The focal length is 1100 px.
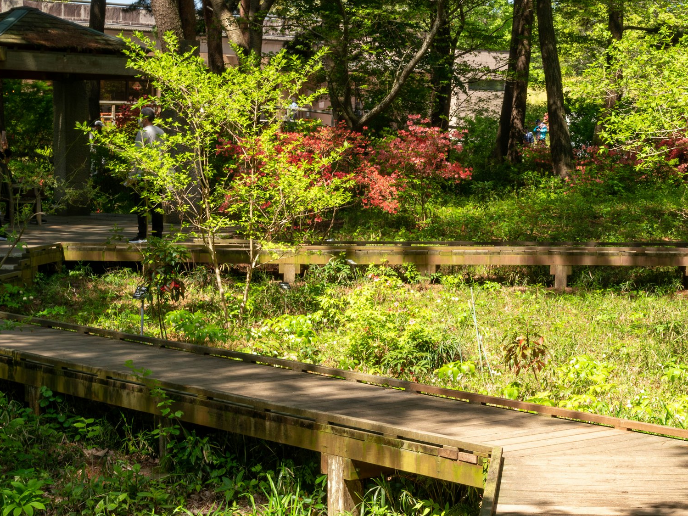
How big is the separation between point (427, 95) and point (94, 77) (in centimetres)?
644

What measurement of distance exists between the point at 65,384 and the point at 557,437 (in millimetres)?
4163

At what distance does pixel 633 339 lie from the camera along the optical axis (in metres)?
11.2

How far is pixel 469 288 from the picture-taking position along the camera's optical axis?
1405cm

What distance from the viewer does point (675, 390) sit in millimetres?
9093

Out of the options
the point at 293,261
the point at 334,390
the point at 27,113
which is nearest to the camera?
the point at 334,390

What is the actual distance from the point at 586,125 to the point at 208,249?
1419 cm

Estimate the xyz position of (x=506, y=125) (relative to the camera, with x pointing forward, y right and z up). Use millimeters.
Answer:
(24243, 3621, 2933)

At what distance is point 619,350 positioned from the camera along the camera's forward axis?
35.3 feet

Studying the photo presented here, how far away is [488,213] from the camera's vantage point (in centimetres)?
1853

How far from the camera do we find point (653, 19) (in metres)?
19.4

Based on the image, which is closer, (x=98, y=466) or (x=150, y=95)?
(x=98, y=466)

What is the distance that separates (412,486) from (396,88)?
36.6 ft

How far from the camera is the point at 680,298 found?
47.7 feet

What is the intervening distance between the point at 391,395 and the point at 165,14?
9.36m

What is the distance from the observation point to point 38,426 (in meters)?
9.20

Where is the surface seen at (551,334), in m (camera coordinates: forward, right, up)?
(11.50, 2.21, -0.82)

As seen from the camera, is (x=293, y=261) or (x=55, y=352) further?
(x=293, y=261)

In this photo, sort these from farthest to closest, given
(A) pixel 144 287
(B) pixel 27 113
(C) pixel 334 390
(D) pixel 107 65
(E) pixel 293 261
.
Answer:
1. (B) pixel 27 113
2. (D) pixel 107 65
3. (E) pixel 293 261
4. (A) pixel 144 287
5. (C) pixel 334 390

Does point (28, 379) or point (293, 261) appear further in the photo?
point (293, 261)

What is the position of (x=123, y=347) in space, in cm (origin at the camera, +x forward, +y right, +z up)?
(1032, -194, -81)

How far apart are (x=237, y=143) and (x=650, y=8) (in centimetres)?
572

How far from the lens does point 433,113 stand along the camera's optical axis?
23.1 m
